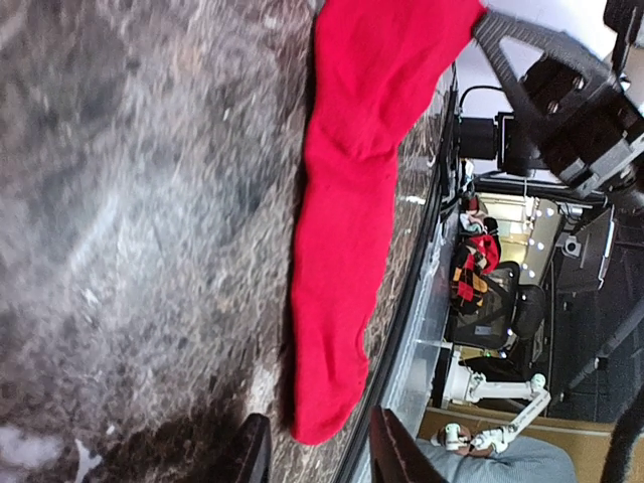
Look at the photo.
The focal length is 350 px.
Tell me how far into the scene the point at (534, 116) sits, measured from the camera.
Around 15.3 centimeters.

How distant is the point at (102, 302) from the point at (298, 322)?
Around 7.0 centimeters.

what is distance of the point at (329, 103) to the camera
Around 11.0 centimeters.

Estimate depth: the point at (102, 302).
Around 5.4 centimeters.

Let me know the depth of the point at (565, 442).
Around 157.5 centimeters.

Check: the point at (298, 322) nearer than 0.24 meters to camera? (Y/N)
Y.

